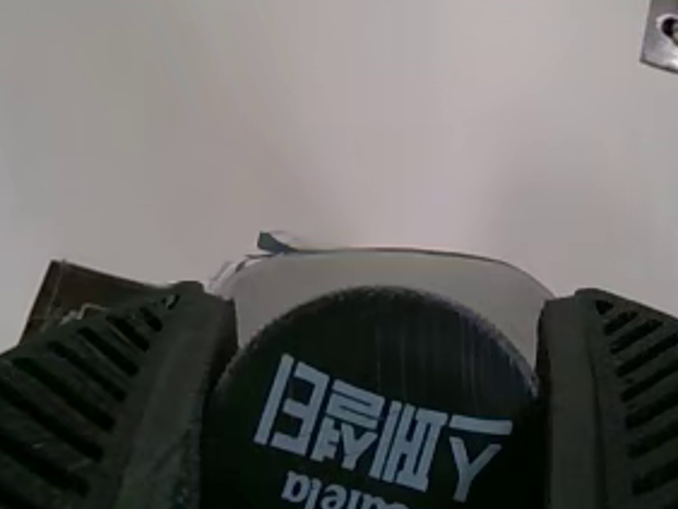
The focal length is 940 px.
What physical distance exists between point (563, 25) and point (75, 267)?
0.19 meters

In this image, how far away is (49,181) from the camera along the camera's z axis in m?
0.32

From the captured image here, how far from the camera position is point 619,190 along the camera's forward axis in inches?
13.16

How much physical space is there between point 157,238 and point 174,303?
0.20 m

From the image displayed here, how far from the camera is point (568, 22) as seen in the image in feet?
1.13

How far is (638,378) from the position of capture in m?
0.10

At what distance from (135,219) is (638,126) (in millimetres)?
183

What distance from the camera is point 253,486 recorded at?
0.11 metres

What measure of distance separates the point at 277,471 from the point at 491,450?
0.078 feet

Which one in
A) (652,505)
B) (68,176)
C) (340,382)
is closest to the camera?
(652,505)

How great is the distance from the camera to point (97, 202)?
1.045 feet

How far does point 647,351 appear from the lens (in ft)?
0.35

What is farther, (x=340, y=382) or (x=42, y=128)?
(x=42, y=128)

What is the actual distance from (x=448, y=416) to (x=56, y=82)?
255mm

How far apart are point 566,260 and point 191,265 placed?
12.9 centimetres

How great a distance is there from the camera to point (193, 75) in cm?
32.9

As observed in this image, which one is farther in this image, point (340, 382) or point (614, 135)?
point (614, 135)

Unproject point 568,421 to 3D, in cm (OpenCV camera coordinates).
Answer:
(2.4, 1.7, 9.7)

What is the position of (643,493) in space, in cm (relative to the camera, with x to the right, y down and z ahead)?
(2.8, 2.2, 8.5)

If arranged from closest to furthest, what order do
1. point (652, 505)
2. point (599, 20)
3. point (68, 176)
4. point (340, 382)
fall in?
1. point (652, 505)
2. point (340, 382)
3. point (68, 176)
4. point (599, 20)

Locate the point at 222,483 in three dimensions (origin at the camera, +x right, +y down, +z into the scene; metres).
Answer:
(-0.013, 0.025, 0.106)

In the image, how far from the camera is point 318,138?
32.9cm

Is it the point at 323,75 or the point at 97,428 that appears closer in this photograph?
the point at 97,428
